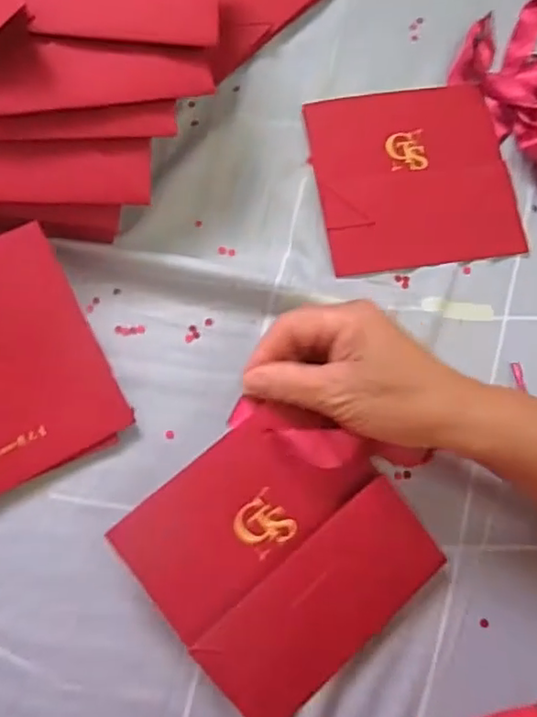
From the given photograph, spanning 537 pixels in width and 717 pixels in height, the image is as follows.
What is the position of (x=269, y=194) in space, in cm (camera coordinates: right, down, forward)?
(0.1, -11.9, 42.5)

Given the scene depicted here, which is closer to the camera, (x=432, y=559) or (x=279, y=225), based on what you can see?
(x=432, y=559)

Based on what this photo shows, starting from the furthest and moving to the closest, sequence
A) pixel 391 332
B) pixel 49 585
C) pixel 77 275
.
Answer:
pixel 77 275, pixel 49 585, pixel 391 332

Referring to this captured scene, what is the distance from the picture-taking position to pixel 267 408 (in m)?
0.34

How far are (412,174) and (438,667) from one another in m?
0.32

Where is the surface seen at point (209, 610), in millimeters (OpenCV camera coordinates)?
(-31, 130, 322)

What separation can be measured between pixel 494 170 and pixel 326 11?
0.626 ft

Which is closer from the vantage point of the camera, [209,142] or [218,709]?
[218,709]

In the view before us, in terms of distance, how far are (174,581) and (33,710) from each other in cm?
11.5

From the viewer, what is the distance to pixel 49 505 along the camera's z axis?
363mm

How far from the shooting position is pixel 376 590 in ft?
1.17

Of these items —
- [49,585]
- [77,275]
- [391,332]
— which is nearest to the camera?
[391,332]

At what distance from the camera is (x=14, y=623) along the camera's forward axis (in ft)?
1.15

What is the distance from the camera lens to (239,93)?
443 millimetres

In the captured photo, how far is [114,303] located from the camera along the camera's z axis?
15.73 inches

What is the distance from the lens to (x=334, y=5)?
0.47 m

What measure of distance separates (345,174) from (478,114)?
0.12 meters

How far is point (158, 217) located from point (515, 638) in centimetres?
37.4

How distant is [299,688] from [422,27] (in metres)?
0.48

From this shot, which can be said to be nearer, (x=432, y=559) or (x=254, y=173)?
(x=432, y=559)

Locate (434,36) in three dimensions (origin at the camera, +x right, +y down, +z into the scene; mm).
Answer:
(136, -263, 472)

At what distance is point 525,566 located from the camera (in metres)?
0.40

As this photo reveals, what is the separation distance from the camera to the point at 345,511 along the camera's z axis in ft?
1.14
